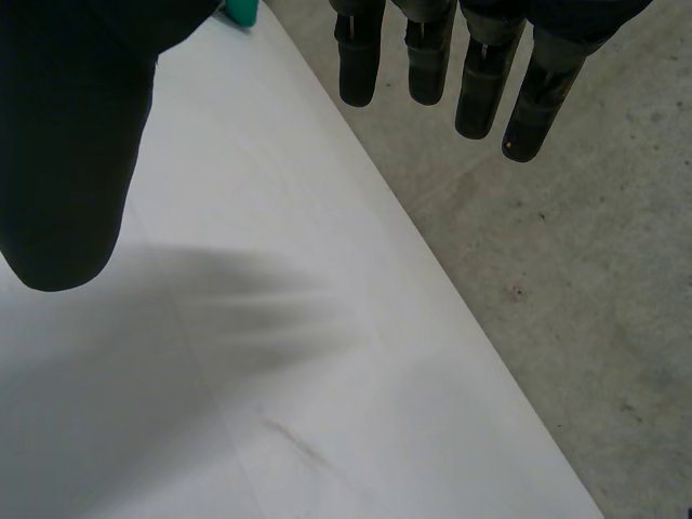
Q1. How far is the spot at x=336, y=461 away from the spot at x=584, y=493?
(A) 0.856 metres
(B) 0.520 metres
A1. B

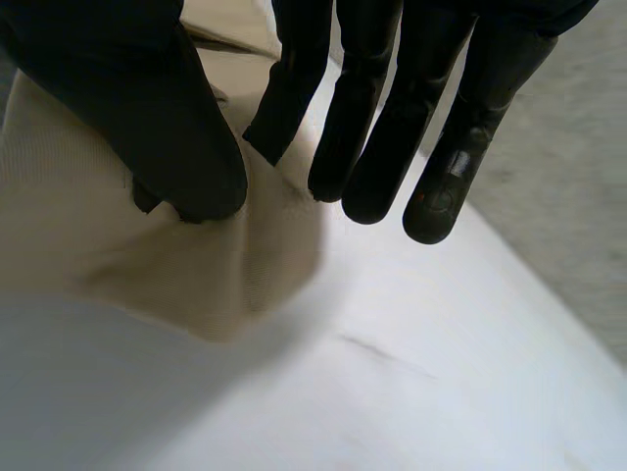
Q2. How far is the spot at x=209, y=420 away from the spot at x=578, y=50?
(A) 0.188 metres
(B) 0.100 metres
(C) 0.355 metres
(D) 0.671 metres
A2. D

